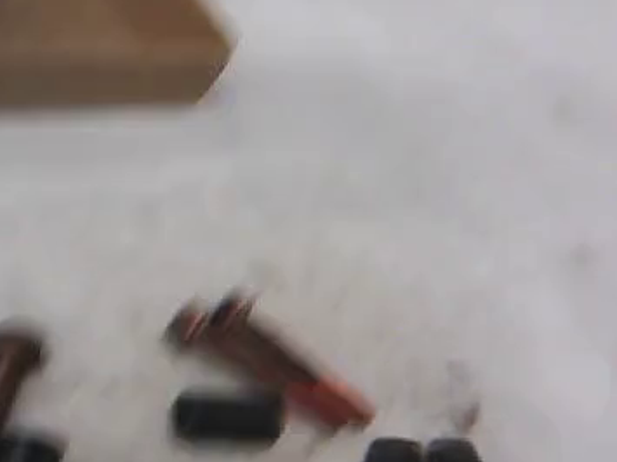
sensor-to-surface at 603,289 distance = 16.7 in.
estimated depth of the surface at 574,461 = 13.6 in.
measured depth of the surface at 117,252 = 12.0 in.
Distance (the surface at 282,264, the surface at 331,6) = 7.2 in.
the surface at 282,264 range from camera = 13.2 in.
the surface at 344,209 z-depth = 14.6 in.
